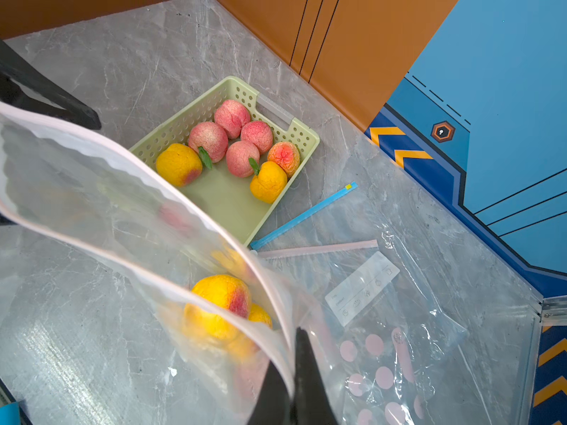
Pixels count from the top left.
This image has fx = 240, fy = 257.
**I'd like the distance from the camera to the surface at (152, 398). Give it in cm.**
31.2 cm

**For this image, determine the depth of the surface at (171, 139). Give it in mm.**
403 mm

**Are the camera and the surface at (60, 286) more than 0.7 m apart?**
no

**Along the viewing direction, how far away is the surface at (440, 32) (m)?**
0.409 m

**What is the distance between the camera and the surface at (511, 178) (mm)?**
464 mm

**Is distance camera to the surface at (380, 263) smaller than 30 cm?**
no

